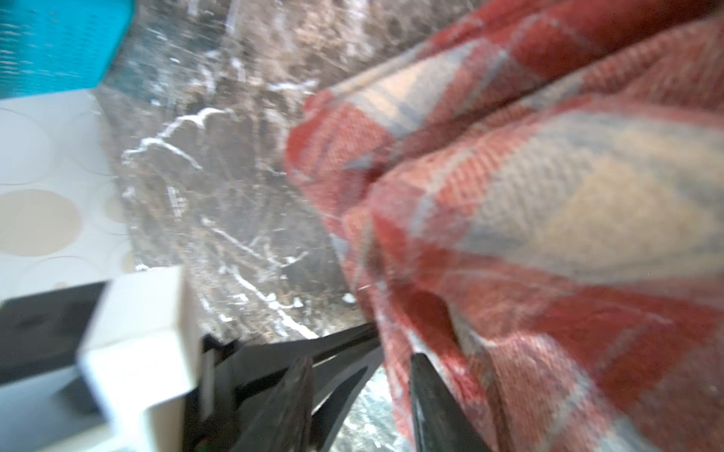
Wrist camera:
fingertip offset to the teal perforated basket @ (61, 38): 11 in to the left, 5 in up, 9 in forward
